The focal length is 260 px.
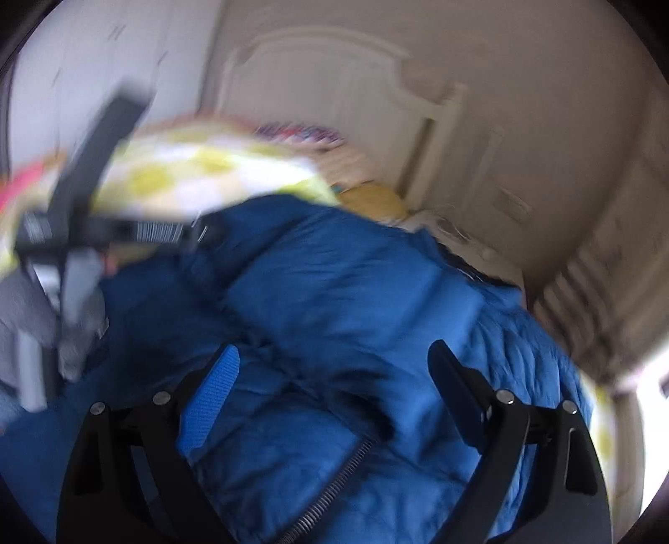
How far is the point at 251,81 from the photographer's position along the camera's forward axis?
3.882 feet

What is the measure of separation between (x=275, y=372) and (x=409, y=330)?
10.5 centimetres

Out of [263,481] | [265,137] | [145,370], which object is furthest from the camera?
[265,137]

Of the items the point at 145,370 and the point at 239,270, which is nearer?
the point at 145,370

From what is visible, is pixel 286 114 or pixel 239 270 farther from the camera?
pixel 286 114

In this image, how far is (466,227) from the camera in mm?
972

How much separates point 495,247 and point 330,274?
1008 mm

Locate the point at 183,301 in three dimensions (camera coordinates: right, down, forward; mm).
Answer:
(-122, 20, 186)

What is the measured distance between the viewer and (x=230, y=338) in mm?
176

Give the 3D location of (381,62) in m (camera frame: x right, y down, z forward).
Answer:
(0.211, -0.928, 0.818)

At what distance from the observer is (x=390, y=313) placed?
0.20 m

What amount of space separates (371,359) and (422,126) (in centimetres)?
102.1

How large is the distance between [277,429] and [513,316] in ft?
1.08

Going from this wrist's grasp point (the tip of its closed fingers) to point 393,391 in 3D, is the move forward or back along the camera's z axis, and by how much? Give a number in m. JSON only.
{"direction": "forward", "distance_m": 0.026}

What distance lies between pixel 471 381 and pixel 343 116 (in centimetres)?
122.3

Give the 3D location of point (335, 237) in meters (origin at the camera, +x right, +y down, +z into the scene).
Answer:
(0.003, -0.039, 0.252)

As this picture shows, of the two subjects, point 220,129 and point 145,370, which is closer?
point 145,370

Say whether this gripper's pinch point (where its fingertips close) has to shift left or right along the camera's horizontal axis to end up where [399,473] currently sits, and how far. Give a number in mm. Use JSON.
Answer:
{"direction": "right", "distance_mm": 42}

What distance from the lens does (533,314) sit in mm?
661

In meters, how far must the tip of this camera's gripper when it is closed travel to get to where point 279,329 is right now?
0.06

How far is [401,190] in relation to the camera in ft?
3.40

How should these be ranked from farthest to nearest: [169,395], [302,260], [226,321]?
[302,260] → [226,321] → [169,395]

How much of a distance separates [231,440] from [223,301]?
107 mm

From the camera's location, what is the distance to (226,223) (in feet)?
0.77

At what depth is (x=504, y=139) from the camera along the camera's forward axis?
0.73m

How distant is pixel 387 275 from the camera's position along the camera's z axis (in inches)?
9.14

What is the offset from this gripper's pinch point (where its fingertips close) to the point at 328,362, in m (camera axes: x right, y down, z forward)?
(-0.003, 0.021, 0.037)
